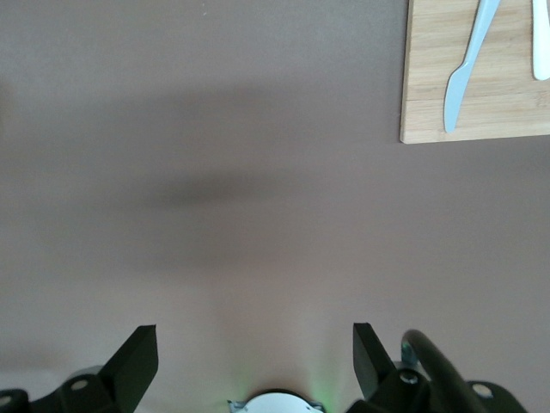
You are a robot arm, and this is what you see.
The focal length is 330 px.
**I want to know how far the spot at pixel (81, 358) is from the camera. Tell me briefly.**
It's 62.8 centimeters away.

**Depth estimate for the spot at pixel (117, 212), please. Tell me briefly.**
49.6 centimeters or so.

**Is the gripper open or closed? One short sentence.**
The gripper is open.

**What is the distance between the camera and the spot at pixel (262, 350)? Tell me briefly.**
Roughly 60.5 centimeters.

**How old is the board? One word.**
Unknown

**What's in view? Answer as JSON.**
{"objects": ["wooden board", "light blue plastic knife", "pale utensil, partly in view", "grey surface", "black gripper fingers", "white rounded object at the bottom edge"]}

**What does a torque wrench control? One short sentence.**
It controls how tightly a bolt or nut is turned.

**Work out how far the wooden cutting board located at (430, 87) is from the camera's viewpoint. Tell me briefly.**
It's roughly 40.2 centimeters from the lens.

